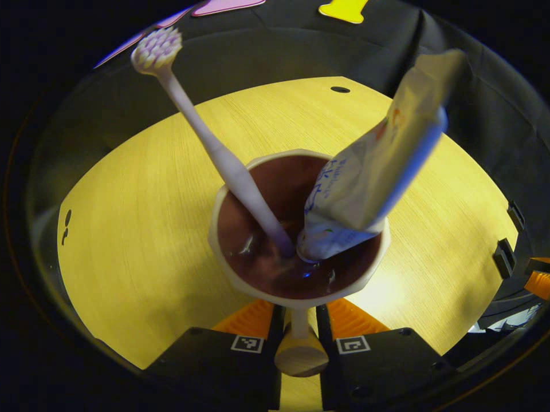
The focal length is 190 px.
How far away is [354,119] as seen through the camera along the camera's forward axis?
0.302 meters

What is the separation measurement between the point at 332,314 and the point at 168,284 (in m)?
0.197

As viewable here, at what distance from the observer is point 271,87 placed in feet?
1.258

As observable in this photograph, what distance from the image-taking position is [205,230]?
0.693 ft

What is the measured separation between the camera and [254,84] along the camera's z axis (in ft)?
1.208

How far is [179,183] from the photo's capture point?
252mm

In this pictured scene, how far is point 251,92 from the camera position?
0.374 meters

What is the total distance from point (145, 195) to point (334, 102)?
43.1cm

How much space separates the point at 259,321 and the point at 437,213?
276 millimetres

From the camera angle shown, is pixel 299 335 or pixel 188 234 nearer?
pixel 299 335

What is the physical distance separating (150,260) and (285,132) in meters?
0.303

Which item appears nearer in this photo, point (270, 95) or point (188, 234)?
point (188, 234)

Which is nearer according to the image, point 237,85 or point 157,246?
point 157,246

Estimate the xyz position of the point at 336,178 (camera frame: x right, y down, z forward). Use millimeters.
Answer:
(24, -12, 69)

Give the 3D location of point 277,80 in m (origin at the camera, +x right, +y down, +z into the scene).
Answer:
(-0.010, -0.377, 0.382)

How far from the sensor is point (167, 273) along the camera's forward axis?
18.8 centimetres

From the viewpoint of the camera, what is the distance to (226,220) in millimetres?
90
